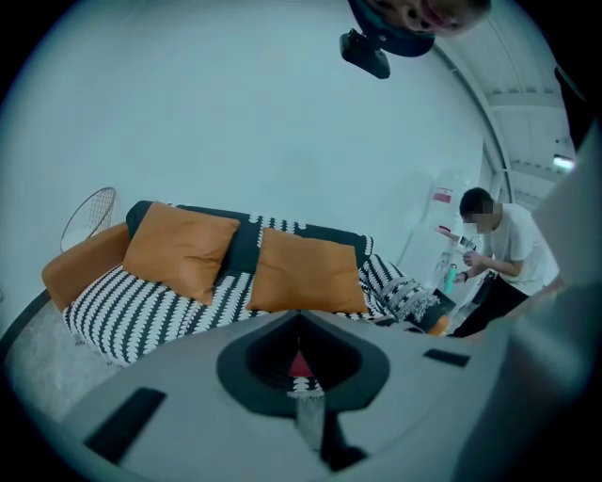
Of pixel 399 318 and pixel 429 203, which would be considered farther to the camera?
pixel 429 203

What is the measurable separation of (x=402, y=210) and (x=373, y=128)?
0.580 m

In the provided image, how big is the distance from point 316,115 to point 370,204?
0.607 meters

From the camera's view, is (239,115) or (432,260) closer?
(239,115)

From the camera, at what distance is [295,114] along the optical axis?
1.928 feet

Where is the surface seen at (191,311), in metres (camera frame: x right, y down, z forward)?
(-0.388, 0.248, 0.403)

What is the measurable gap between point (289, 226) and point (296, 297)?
385 millimetres

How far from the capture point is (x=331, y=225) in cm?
83.9

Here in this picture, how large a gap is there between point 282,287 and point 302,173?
0.574 metres

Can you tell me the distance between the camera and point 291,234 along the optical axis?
684mm

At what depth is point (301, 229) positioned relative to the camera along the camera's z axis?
2.541 ft

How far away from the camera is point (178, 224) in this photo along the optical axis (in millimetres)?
475

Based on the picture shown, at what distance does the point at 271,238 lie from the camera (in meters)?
0.634

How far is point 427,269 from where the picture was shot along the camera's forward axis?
0.800m

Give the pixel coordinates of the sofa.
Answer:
(140, 312)

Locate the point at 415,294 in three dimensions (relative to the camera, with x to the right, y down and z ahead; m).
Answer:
(0.523, 0.240, 0.523)

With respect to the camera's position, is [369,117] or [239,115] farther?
[369,117]

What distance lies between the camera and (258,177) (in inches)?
26.89
